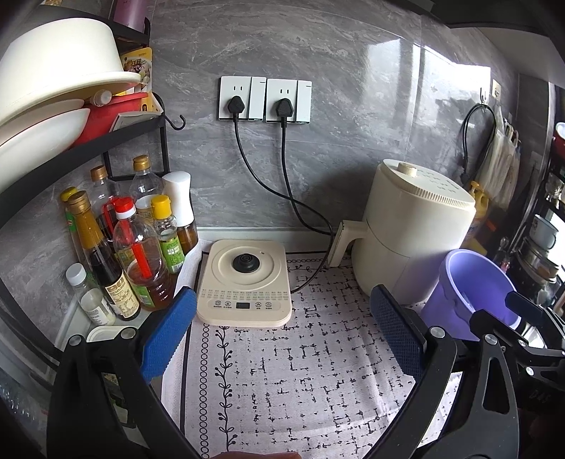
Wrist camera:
Question: So is the surface at (255,165) further from the camera than 19 cm, would you say?
Answer: Yes

Question: How distant is the surface at (354,180) from the surface at (324,219)?
Answer: 11.9 cm

Question: Distance of the surface at (347,309) relative to the surface at (256,388)?
Answer: 23.1 cm

Question: Say the depth of the surface at (324,219).
Answer: 52.8 cm

